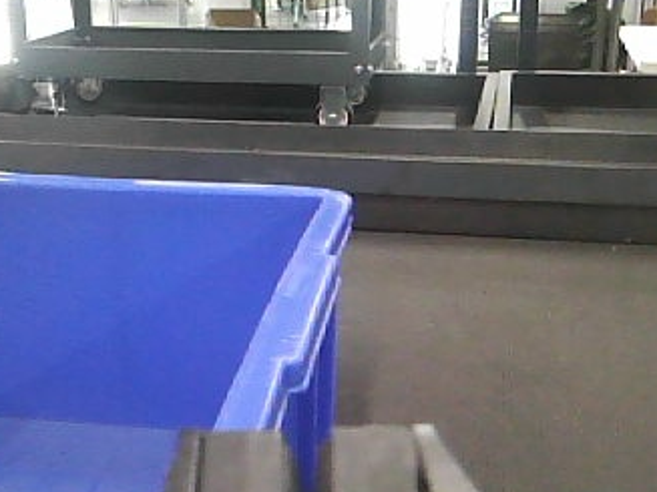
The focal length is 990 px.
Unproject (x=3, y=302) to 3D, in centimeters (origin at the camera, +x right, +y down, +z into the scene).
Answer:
(-21.7, 3.8, 65.7)

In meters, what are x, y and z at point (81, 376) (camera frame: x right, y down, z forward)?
(-0.165, 0.087, 0.659)

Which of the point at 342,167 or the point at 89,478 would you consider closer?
the point at 89,478

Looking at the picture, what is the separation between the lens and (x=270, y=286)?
61.4cm

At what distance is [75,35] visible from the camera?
6.553 feet

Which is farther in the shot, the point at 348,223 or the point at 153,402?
the point at 153,402

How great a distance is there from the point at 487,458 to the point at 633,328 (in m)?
0.248

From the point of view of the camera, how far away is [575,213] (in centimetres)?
100.0

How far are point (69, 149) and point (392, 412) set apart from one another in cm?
59.9

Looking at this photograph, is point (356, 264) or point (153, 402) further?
point (356, 264)

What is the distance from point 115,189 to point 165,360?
0.383 feet

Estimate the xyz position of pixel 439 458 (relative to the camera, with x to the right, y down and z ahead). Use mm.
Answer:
(12, 23, 108)

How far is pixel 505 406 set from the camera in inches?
27.54

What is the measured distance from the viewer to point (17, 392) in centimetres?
67.0

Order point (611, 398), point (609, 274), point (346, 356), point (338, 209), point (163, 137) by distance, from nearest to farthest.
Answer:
point (338, 209) → point (611, 398) → point (346, 356) → point (609, 274) → point (163, 137)

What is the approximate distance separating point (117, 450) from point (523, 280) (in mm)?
435

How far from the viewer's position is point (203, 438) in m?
0.110

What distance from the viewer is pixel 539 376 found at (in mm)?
741

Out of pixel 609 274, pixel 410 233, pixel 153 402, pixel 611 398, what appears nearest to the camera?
pixel 153 402

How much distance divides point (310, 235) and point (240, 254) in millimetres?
99

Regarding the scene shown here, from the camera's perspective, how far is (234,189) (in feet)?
1.983

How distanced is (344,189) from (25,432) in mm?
478

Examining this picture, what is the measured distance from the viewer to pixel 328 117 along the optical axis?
1870 mm
